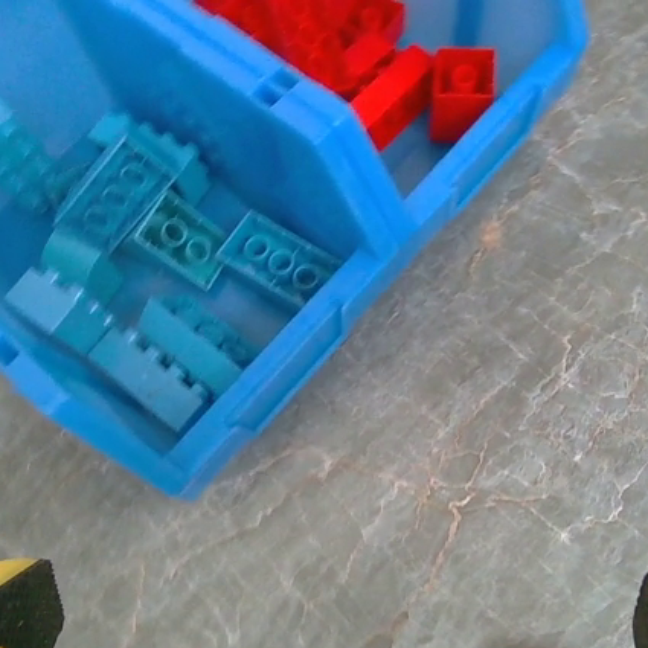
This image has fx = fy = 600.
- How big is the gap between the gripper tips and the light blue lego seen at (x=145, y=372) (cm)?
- 22.1 cm.
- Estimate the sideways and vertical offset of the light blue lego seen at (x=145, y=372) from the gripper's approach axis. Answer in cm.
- 9.8 cm left, 5.7 cm down.
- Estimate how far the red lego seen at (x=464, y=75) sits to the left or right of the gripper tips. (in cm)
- 6.1 cm right.
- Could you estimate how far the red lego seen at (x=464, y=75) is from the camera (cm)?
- 32.2 cm.
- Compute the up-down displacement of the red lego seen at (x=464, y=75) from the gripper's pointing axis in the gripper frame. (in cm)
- 7.4 cm up.
